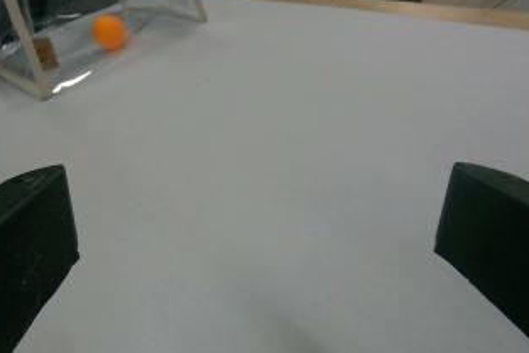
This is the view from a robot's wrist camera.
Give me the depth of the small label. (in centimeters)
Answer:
36.9 centimetres.
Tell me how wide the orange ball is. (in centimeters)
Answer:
3.7 centimetres.
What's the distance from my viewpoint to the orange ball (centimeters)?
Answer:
45.8 centimetres.
